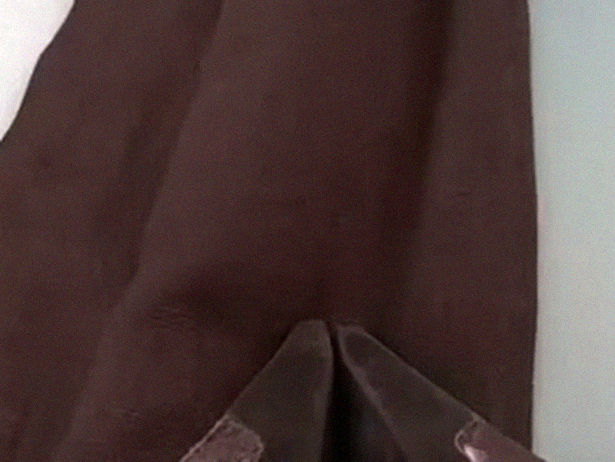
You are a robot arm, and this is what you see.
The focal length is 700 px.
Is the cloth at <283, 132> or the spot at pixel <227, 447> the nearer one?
the spot at pixel <227, 447>
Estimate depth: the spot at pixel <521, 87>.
approximately 153 mm
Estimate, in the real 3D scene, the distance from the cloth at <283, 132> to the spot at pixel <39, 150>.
approximately 59 mm
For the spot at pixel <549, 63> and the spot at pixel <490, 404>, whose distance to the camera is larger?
the spot at pixel <549, 63>
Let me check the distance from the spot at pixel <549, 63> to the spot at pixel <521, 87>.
approximately 11 mm
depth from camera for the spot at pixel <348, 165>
approximately 140 mm
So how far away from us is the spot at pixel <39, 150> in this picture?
approximately 157 mm
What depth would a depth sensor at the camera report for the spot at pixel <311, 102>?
approximately 142 mm
